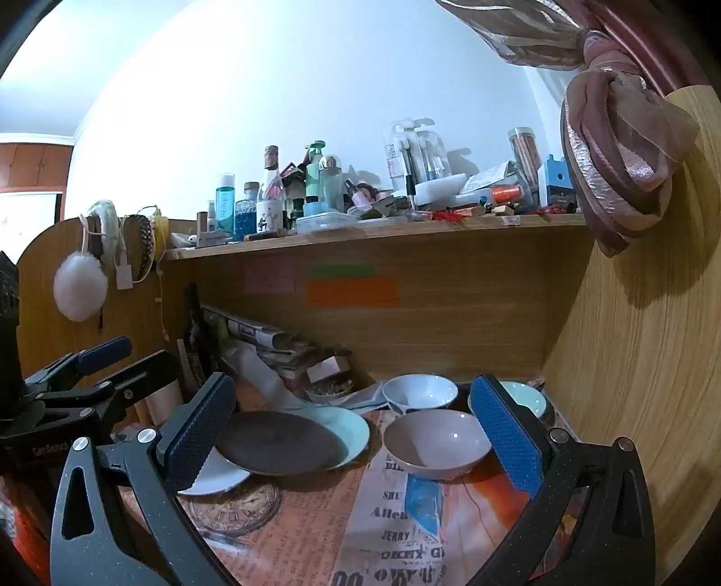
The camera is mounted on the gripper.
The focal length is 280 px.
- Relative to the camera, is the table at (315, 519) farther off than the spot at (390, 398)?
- no
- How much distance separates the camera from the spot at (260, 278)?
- approx. 26 inches
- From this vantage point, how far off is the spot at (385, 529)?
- approx. 9 inches
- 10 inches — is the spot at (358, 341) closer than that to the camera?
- no
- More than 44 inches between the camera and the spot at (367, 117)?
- no
